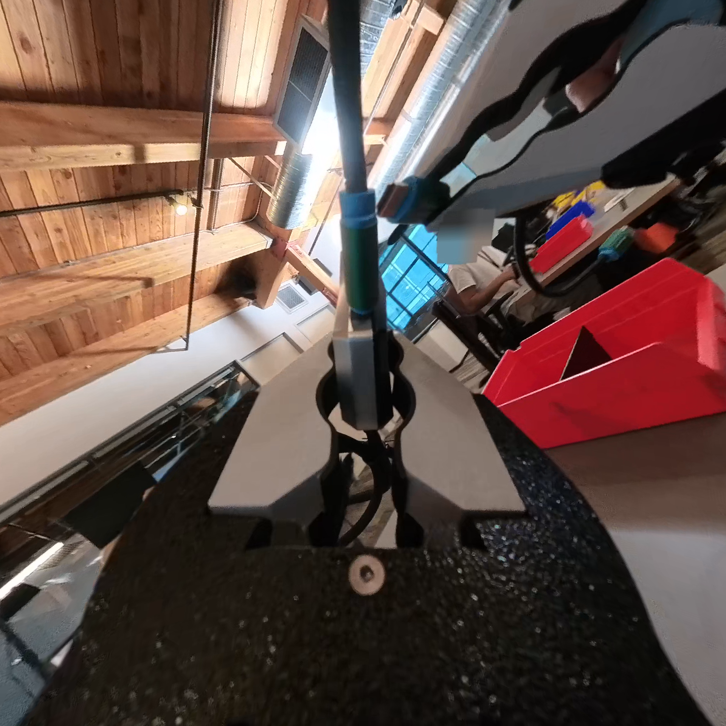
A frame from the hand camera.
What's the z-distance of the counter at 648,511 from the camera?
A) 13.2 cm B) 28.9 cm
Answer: B
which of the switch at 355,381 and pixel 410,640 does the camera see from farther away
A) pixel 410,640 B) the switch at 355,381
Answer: B
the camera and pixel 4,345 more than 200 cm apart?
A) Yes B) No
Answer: A
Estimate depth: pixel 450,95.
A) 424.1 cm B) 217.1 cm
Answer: A
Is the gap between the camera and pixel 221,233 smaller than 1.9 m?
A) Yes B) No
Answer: B
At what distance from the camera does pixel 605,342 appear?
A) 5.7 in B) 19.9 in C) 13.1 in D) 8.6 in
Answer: B
